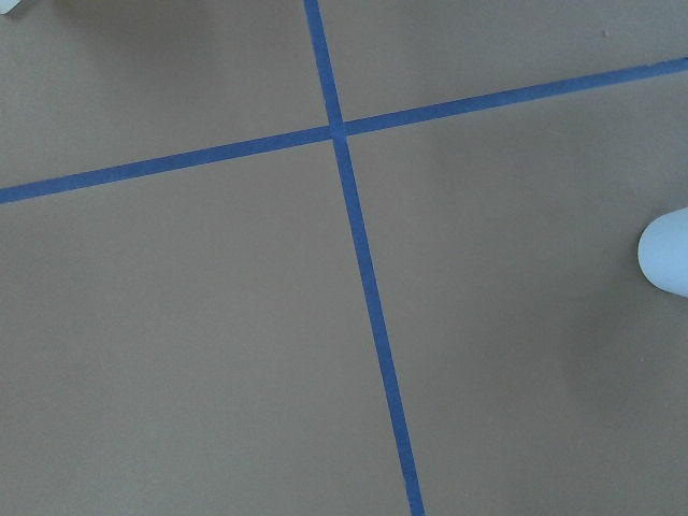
What's the depth to point (659, 69) in millimeters?
The camera sees point (659, 69) at a depth of 364mm.

What's the depth to point (647, 443) in millimeters?
The camera sees point (647, 443) at a depth of 371mm.

What's the depth to point (120, 473) in millimeters?
The camera sees point (120, 473) at a depth of 342mm.

What's the depth to point (489, 310) in millimeters?
The camera sees point (489, 310) at a depth of 360mm.

What's the depth to point (392, 303) in millimeters?
The camera sees point (392, 303) at a depth of 354mm.

What's the depth to point (317, 226) in millimeters?
The camera sees point (317, 226) at a depth of 349mm.

what's the real distance point (659, 69) to point (647, 443)
In millimeters, please.
The distance separating point (659, 69) and point (647, 443) is roughly 277mm.

